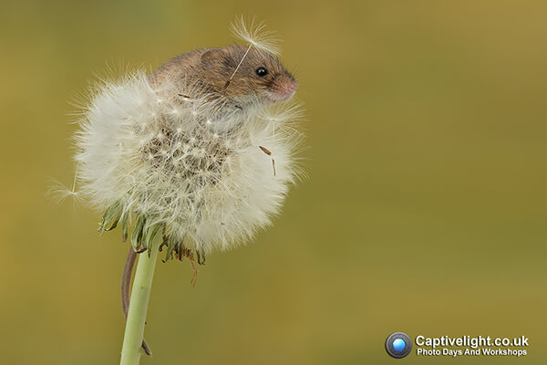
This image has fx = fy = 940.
Query: What's the camera depth reading for the mouse at (228, 102) (inches)?
Result: 8.2 in
